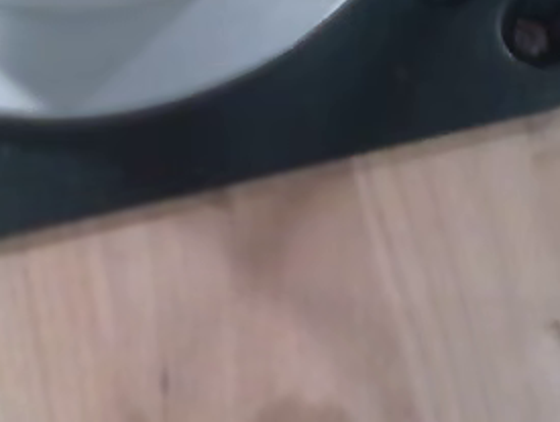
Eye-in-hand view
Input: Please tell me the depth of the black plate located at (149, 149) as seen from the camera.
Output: 7.1 in
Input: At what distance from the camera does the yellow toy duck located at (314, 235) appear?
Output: no yellow toy duck visible
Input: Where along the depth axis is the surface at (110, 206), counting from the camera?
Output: 7.1 in
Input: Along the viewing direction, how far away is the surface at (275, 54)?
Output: 6.9 in
